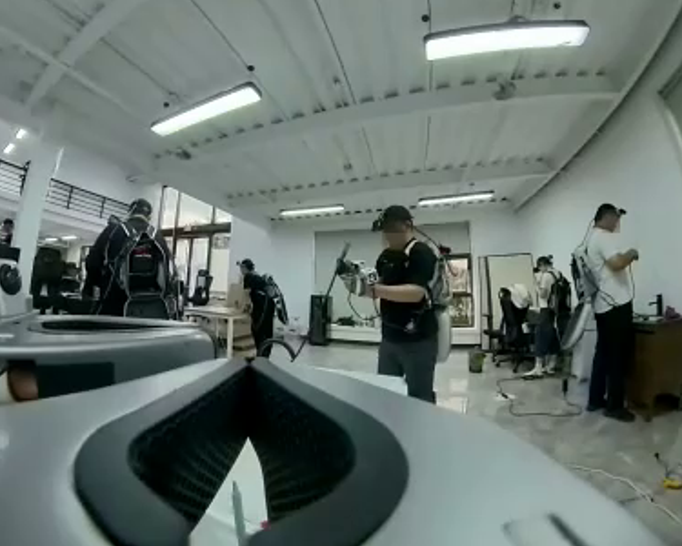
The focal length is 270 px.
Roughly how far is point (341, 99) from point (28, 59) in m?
2.906

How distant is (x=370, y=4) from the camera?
132.9 centimetres

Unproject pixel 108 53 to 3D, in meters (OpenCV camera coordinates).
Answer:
(-1.703, -1.722, 1.199)

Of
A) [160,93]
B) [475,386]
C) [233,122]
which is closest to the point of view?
[160,93]

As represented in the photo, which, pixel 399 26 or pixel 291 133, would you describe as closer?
pixel 399 26

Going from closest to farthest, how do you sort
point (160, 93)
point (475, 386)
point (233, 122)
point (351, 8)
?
point (351, 8) → point (160, 93) → point (233, 122) → point (475, 386)

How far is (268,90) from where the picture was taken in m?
2.059

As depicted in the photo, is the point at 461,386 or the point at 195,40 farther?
the point at 461,386

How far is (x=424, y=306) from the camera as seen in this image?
5.232 feet

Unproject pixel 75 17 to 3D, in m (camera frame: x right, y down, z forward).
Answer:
(-1.668, -1.751, 0.780)

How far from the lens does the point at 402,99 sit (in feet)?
7.412

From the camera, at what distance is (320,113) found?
8.011 ft

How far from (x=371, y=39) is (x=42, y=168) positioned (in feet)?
11.072

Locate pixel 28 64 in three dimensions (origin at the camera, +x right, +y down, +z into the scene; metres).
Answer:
(-2.517, -1.760, 0.900)

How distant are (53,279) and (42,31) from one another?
2.928m

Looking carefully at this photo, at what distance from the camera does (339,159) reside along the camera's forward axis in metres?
3.506

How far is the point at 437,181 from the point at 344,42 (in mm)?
2717

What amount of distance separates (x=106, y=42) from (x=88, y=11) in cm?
32.0

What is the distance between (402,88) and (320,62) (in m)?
0.790

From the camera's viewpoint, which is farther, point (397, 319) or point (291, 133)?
point (291, 133)

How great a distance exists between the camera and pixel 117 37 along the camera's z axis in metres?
1.100

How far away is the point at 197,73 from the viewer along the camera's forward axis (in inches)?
66.62

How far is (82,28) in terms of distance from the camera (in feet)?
2.901
